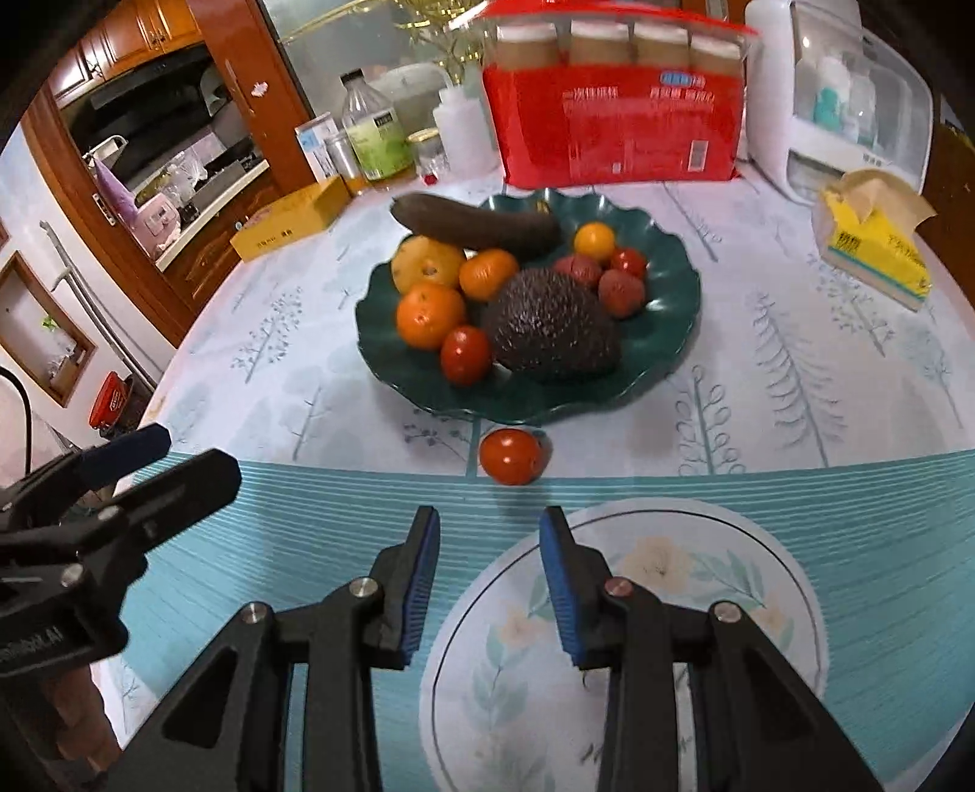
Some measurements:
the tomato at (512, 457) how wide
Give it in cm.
3.1 centimeters
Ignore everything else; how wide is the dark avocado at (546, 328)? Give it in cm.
6.3 centimeters
